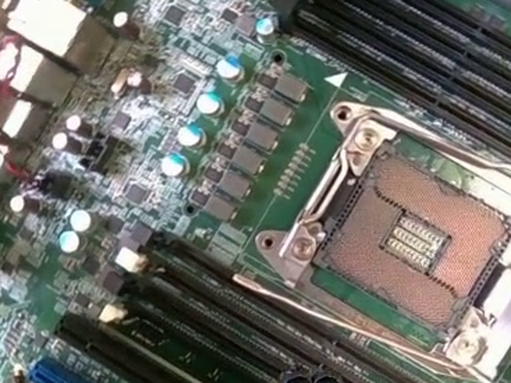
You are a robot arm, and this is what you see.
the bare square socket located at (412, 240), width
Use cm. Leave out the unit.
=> 5.7
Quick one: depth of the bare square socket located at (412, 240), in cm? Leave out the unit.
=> 20.4
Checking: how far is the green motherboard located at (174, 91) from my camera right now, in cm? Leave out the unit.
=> 21.1
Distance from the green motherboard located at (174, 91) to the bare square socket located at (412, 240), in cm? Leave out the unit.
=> 10.7
